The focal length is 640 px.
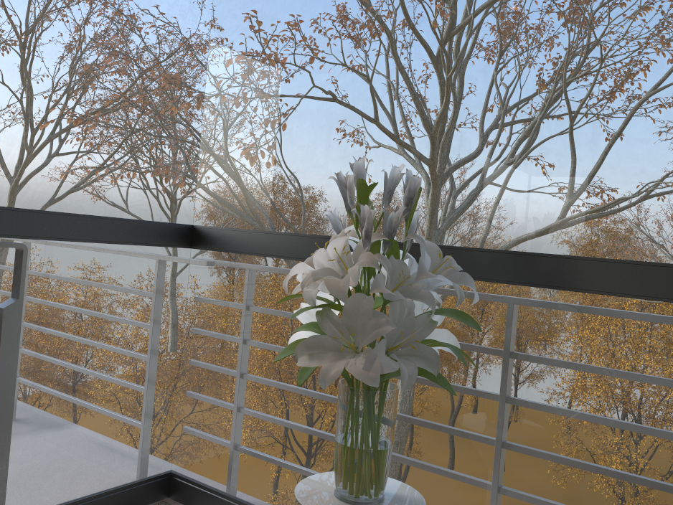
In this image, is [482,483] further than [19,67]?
No

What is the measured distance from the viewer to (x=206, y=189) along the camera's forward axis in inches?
600

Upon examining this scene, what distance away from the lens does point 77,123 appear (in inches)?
520

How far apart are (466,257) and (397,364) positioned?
61 cm

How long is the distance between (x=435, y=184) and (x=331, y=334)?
1258cm

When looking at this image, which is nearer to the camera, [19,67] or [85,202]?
[85,202]

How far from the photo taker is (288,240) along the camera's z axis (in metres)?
2.23

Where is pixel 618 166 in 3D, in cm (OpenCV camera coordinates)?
(154, -47, 346)

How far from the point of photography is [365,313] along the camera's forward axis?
1.35 meters

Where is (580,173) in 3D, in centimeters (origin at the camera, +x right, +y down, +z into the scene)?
(137, -45, 356)

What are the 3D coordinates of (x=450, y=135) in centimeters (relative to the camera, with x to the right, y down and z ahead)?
(272, -278, 1513)

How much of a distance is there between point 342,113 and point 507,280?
9.92ft

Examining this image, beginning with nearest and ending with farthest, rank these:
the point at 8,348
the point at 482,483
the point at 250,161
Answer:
the point at 8,348
the point at 482,483
the point at 250,161

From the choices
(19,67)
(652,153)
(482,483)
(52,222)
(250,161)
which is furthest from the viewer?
(19,67)

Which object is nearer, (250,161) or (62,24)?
(62,24)

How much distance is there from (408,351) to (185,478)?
1.47 meters

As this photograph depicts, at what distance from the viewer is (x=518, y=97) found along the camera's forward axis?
3814mm

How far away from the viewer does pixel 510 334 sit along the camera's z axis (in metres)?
5.36

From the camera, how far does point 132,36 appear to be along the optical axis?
487cm

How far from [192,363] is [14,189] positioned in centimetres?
1642

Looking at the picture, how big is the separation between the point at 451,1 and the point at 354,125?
10107 mm

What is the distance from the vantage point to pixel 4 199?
412 centimetres

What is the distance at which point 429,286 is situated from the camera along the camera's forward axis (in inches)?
54.8
